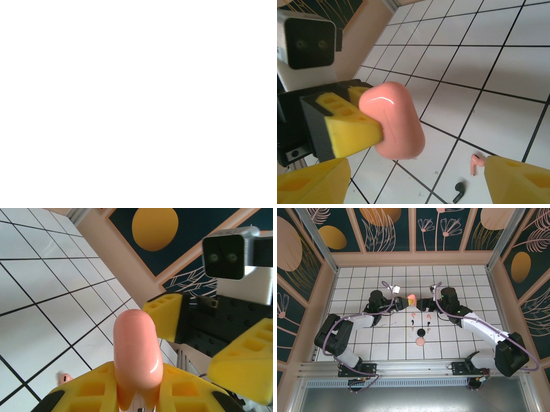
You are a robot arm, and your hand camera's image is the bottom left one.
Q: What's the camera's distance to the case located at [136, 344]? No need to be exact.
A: 3 inches
